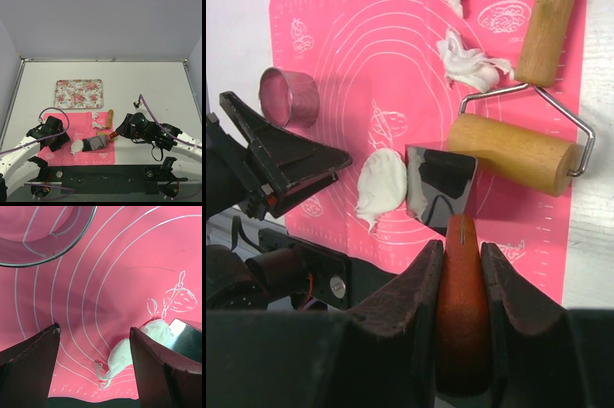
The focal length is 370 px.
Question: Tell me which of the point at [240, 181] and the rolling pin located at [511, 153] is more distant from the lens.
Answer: the point at [240, 181]

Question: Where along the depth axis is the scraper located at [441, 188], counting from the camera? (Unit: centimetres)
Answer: 27.5 cm

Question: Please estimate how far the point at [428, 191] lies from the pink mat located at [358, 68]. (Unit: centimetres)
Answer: 18.3 cm

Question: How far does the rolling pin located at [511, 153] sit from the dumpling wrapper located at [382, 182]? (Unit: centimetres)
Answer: 17.4 cm

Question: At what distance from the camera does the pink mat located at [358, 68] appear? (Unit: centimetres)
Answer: 39.6 cm

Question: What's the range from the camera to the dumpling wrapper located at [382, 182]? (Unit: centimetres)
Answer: 39.3 cm

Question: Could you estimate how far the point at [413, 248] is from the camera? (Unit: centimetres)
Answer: 38.9 cm

